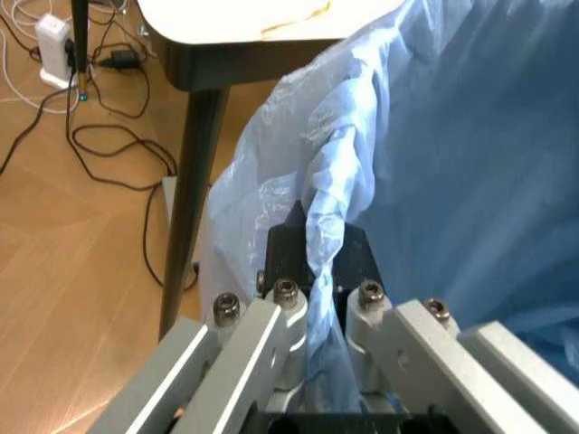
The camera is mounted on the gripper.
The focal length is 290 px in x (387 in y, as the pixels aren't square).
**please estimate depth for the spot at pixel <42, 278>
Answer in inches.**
Around 30.0 in.

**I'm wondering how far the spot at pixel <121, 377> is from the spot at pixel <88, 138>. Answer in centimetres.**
Around 59.8 cm.

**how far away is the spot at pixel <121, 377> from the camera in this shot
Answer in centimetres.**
Around 74.0 cm.

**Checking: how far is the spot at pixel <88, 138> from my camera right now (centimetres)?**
Around 96.4 cm.

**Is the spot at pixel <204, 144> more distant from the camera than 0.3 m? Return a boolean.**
True

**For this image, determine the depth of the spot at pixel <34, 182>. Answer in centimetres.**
Around 84.8 cm.

